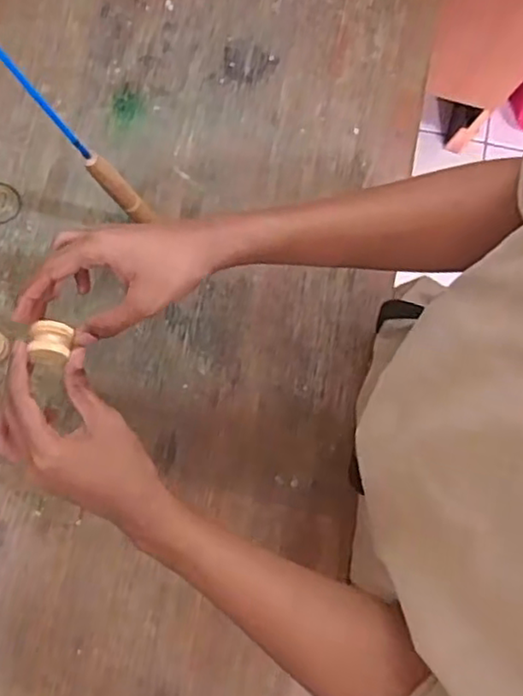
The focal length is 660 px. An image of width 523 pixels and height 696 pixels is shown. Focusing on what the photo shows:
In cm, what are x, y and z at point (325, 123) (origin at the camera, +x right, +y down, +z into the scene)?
(6.6, -23.8, 69.1)

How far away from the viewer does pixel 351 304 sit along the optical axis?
0.667m

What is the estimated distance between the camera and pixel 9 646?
22.46 inches

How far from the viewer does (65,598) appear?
59.2 cm

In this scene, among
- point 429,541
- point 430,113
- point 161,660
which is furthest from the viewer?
point 430,113

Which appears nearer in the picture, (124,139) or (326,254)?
(326,254)

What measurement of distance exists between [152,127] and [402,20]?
304mm

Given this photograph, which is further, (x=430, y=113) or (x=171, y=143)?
(x=430, y=113)

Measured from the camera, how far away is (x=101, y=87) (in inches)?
26.32

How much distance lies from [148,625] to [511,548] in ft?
1.293

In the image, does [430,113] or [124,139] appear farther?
[430,113]

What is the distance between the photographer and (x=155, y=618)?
1.968 feet

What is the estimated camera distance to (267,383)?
2.124 ft

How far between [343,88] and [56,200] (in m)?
0.327

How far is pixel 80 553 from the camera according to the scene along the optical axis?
60.6 cm

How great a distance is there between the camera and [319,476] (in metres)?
0.631

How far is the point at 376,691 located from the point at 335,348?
1.072 feet

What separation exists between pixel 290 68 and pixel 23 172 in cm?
30.4

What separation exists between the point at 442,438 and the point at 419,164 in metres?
1.279

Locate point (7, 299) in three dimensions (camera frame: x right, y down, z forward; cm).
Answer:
(-24.9, -4.8, 62.7)

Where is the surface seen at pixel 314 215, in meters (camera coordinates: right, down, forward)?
(0.035, -0.092, 0.454)

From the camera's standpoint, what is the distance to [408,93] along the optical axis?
71.0cm

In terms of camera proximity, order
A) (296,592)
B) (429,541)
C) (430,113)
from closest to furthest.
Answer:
(429,541) → (296,592) → (430,113)
